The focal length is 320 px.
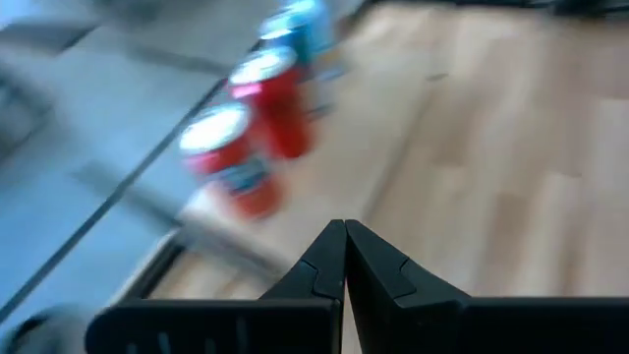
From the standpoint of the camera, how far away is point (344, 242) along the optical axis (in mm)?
85

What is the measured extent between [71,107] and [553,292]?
9.444ft

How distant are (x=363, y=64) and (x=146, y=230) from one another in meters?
1.40

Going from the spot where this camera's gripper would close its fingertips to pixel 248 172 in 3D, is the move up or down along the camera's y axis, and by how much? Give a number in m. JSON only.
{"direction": "up", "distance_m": 0.026}

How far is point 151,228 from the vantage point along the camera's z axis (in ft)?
4.94

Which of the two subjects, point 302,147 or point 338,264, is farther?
point 302,147

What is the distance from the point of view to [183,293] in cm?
37.3

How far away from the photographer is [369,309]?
7.5 cm

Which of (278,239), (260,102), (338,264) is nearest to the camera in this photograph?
(338,264)

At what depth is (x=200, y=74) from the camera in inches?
86.88

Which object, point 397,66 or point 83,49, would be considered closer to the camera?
point 397,66

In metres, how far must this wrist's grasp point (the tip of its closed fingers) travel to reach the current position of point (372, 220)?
0.28

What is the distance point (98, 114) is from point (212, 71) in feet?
2.72

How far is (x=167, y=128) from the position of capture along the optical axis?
1.92m

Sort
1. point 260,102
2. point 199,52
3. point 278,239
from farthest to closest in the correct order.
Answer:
point 199,52 → point 278,239 → point 260,102

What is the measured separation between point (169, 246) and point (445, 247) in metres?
0.33

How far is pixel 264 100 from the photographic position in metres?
0.31

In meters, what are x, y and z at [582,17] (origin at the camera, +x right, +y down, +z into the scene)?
(0.443, -0.272, 0.526)

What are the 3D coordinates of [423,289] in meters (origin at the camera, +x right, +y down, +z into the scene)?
(0.020, 0.021, 0.061)

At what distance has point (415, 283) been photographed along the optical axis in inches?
2.49

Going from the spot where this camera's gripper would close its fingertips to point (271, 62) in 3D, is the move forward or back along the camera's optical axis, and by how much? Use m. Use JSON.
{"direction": "forward", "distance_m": 0.207}

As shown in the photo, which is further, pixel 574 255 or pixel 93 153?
pixel 93 153

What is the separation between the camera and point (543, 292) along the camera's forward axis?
302mm

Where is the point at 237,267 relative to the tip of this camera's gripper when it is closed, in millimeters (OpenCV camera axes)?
(-94, 73, 227)

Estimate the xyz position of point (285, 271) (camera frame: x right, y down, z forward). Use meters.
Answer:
(-0.031, 0.091, 0.318)

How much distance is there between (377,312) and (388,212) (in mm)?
325

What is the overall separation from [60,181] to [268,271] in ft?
6.86
